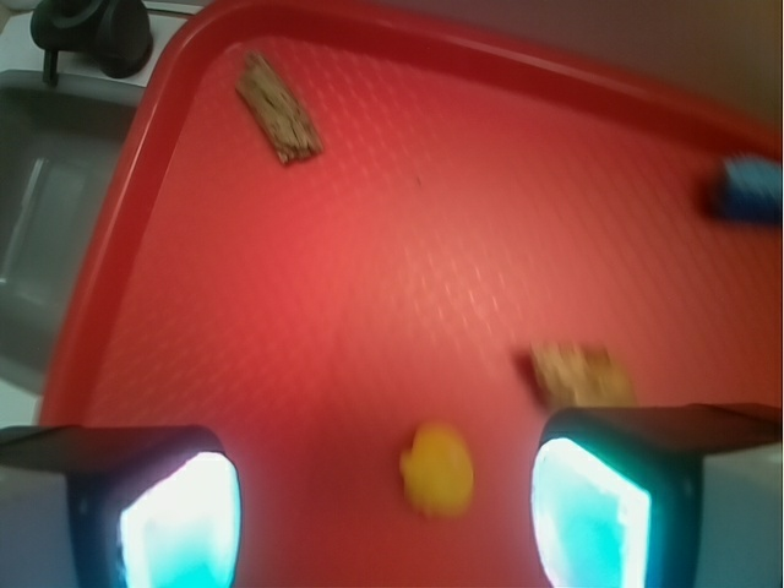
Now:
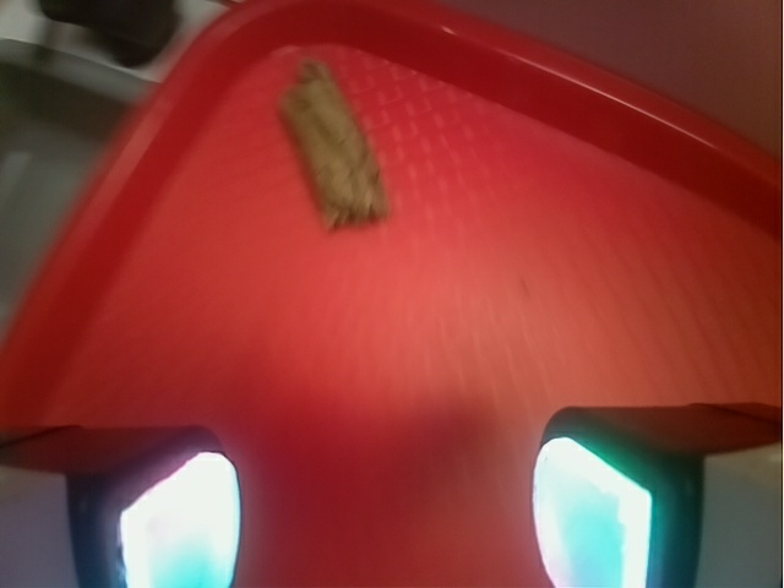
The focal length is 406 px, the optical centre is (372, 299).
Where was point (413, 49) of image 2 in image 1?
[322, 31]
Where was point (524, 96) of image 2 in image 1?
[405, 51]
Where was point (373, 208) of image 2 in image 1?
[310, 146]
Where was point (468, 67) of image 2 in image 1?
[362, 38]
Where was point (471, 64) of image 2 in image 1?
[364, 35]
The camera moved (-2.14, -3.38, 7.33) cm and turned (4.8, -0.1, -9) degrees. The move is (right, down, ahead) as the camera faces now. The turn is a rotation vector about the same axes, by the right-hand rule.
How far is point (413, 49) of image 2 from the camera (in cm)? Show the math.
Same point in image 1: (322, 31)
Lens distortion: too large to triangulate
Depth by eye ≈ 15.8 cm
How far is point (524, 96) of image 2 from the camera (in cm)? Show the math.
Same point in image 1: (405, 51)
Lens distortion: small
With the camera's turn undone = (405, 51) rotated by (-4.8, 0.1, 9) degrees = (438, 103)
Shift in x = 438 - 524 = -86 px
Pixels from centre = 438 - 372 = 66 px
Depth = (focal length * move right - pixels from centre * move ahead) / shift = (406 * (-2.14) - 66 * 7.33) / (-86) = (-868.84 - 483.78) / (-86) = -1352.62 / (-86) = 15.7 cm
